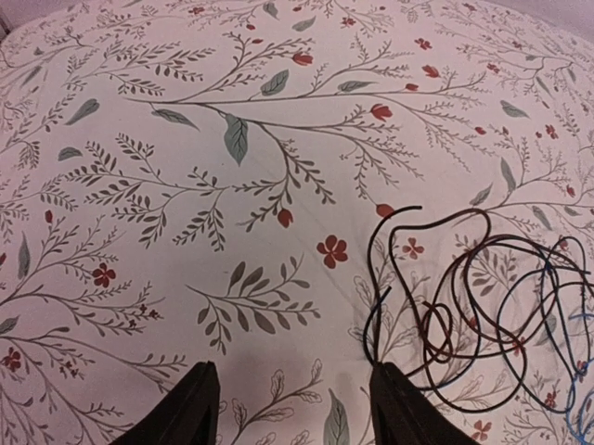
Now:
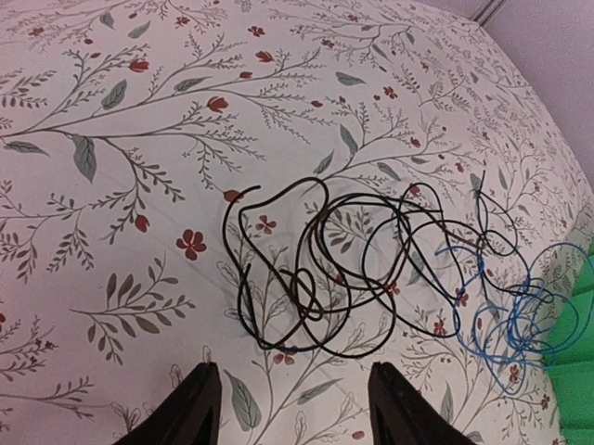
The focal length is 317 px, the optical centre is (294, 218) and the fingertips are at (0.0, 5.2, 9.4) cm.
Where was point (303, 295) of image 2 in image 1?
[436, 333]
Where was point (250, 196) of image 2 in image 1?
[405, 215]
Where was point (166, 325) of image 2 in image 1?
[284, 328]
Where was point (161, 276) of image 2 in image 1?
[293, 277]
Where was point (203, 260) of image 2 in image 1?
[341, 271]
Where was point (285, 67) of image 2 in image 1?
[451, 86]
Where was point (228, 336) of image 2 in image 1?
[345, 355]
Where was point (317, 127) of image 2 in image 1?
[479, 155]
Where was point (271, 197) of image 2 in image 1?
[431, 221]
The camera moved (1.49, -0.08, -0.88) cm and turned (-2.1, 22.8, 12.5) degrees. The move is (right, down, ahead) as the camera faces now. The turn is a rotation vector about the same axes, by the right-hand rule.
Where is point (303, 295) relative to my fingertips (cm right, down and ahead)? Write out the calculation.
In image 1: (436, 333)
Lens distortion: too large to triangulate
Estimated depth: about 17.9 cm
Right of the camera: about 0.5 cm
Down from the camera: about 4.5 cm
Offset = (right, down, depth) - fingertips = (0.5, 4.5, 17.9) - (0.0, 5.2, 9.4) = (0.5, -0.7, 8.5) cm
Between the fingers? no
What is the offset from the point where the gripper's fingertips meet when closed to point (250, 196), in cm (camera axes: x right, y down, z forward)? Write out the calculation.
In image 1: (405, 215)
Lens distortion: too large to triangulate
Estimated depth: about 19.3 cm
Right of the camera = (x - centre x) * depth / focal length = (250 - 294) * 19.3 / 317 = -2.7 cm
Down from the camera = (y - centre y) * depth / focal length = (196 - 218) * 19.3 / 317 = -1.3 cm
Offset = (right, down, depth) - fingertips = (-2.7, -1.3, 19.3) - (0.0, 5.2, 9.4) = (-2.7, -6.5, 9.9) cm
Between the fingers? no
